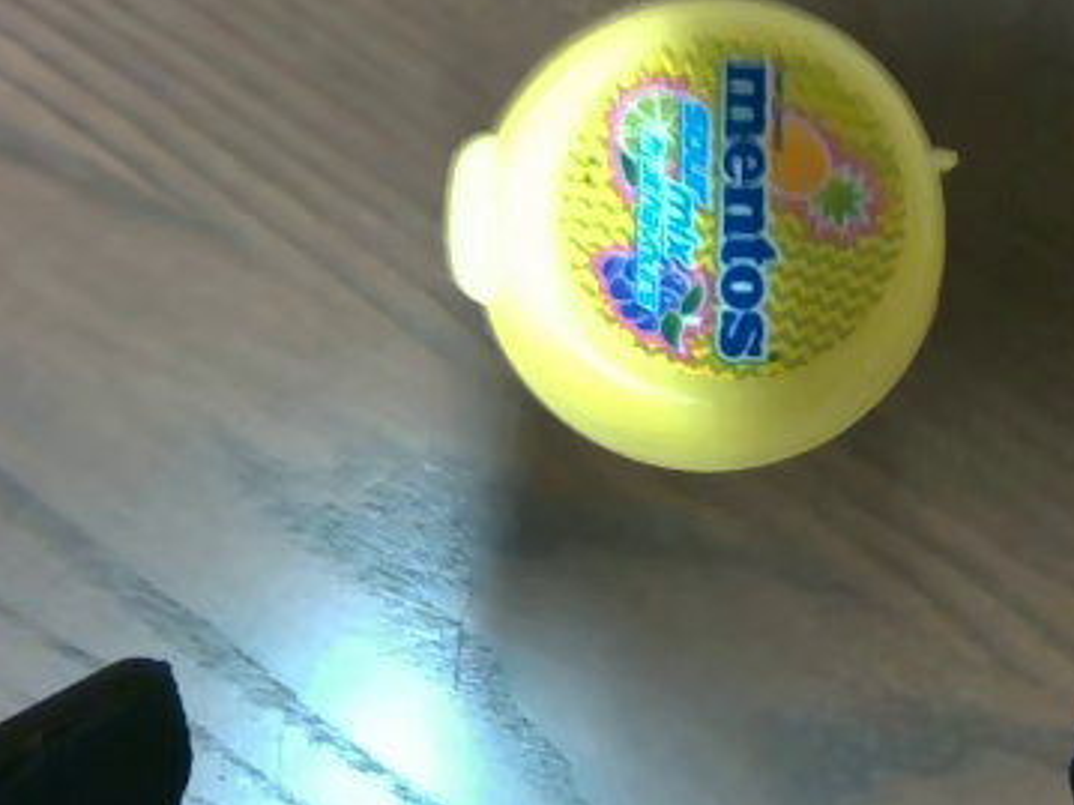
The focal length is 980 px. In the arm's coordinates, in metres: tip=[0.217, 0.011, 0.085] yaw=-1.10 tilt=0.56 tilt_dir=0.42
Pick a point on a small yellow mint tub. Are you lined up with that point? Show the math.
Small yellow mint tub: pixel (698, 190)
Spot straight below the gripper: (602, 592)
Offset right in the picture: about 0.009 m
Offset up in the picture: about 0.055 m
Picture right, in the arm's axes = (cos(yaw), sin(yaw)) = (cos(-1.10), sin(-1.10)) = (0.454, -0.891)
Picture up, in the arm's axes = (-sin(yaw), cos(yaw)) = (0.891, 0.454)
Move = offset right * picture right + offset up * picture up = 0.009 * (0.454, -0.891) + 0.055 * (0.891, 0.454) = (0.053, 0.017) m
Goal = tip + move = (0.217, 0.011) + (0.053, 0.017) = (0.270, 0.028) m
Distance to move = sqrt(0.053^2 + 0.017^2) = 0.056 m
Lined up (within 0.02 m)? 0.056 >= 0.02, so no
